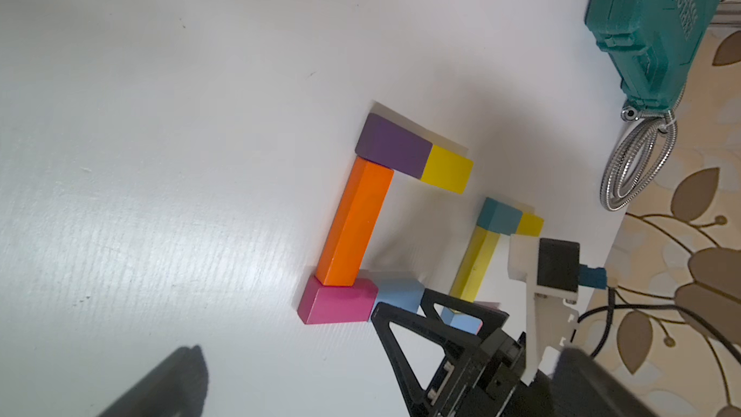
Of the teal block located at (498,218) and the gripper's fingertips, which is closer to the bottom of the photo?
the gripper's fingertips
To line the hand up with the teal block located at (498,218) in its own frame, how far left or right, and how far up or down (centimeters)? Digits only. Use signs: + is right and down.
+12.3, +13.1
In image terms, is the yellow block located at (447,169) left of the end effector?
no
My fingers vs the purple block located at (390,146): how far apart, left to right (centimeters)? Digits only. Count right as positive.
+0.7
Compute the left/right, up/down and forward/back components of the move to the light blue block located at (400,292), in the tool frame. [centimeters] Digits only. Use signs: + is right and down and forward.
+1.9, +15.9, +18.1
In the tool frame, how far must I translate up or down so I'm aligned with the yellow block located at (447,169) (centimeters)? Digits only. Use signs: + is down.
+5.3
